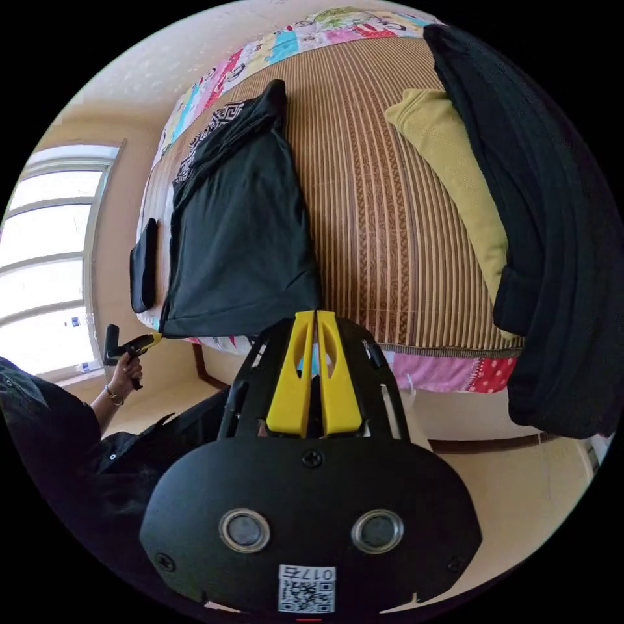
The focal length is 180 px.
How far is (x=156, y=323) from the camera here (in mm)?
674

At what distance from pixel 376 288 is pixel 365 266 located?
3.9cm

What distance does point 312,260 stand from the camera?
0.286 meters

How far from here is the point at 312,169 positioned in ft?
0.915

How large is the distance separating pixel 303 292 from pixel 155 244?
854mm

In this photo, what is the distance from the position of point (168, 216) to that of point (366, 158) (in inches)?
31.01

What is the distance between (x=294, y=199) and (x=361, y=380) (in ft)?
1.064

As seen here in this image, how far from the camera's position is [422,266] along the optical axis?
0.223m

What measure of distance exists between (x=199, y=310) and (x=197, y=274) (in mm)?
89

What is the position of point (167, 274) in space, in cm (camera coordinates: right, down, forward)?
(-55.7, -17.1, 57.6)

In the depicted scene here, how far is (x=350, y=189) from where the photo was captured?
0.847ft

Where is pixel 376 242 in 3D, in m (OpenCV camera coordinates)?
(0.101, -0.115, 0.253)

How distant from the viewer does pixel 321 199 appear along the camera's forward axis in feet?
0.928

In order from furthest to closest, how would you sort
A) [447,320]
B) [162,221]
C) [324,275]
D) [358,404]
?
1. [162,221]
2. [324,275]
3. [447,320]
4. [358,404]

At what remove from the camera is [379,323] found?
266mm

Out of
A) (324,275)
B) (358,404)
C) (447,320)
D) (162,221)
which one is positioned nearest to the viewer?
(358,404)

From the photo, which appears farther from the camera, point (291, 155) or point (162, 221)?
point (162, 221)

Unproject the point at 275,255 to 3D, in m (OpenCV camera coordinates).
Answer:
(-0.061, -0.111, 0.307)

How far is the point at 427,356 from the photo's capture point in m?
0.237

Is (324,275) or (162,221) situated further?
(162,221)

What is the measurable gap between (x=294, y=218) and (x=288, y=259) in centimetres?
7.4

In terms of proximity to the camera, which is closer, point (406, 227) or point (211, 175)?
point (406, 227)

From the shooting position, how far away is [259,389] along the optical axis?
0.071m
